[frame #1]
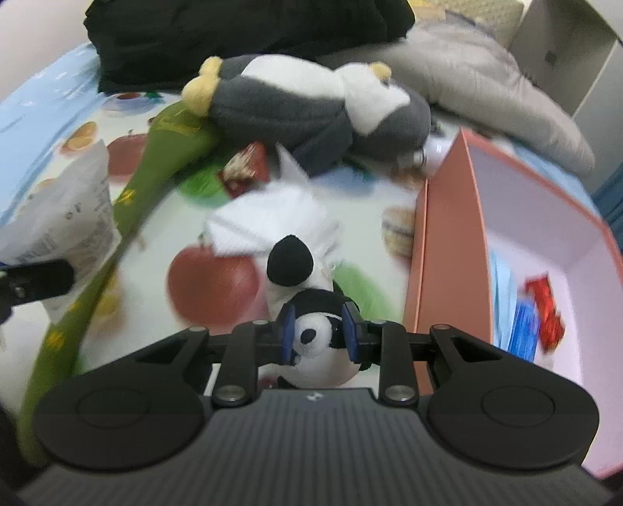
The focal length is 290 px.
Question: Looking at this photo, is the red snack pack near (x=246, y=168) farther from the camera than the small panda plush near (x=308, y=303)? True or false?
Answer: True.

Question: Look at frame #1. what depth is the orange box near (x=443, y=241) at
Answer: Estimated at 239 mm.

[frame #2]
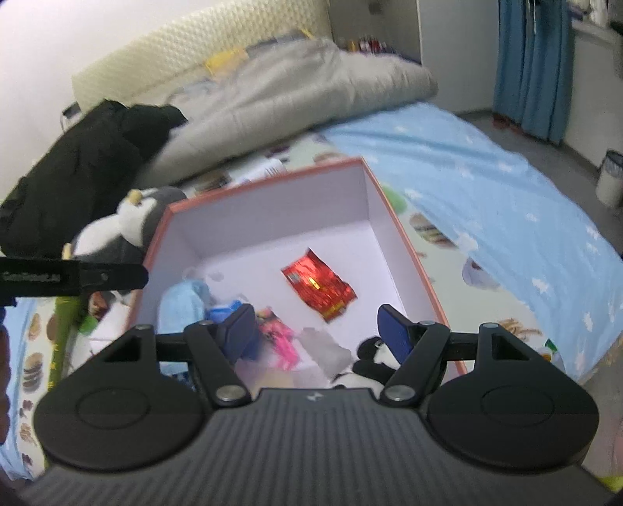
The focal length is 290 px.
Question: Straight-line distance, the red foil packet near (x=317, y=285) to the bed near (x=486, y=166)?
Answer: Around 431 mm, point to point.

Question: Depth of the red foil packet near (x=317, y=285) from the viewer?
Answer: About 371 mm from the camera.

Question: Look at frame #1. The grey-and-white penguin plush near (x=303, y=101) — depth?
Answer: Roughly 288 mm from the viewpoint.

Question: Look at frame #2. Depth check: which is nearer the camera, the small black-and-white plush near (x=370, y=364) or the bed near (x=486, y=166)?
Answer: Looks like the small black-and-white plush.

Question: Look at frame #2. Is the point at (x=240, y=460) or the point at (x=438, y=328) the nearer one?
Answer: I'd say the point at (x=240, y=460).

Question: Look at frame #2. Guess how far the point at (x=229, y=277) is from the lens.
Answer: Somewhere near 439 mm.

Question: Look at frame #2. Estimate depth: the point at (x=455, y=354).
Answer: 85 mm, roughly.

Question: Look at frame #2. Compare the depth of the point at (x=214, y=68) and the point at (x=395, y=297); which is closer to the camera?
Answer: Pretty sure it's the point at (x=395, y=297).

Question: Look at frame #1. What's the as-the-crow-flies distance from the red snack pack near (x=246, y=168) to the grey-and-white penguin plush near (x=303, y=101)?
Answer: Around 96 mm, point to point.

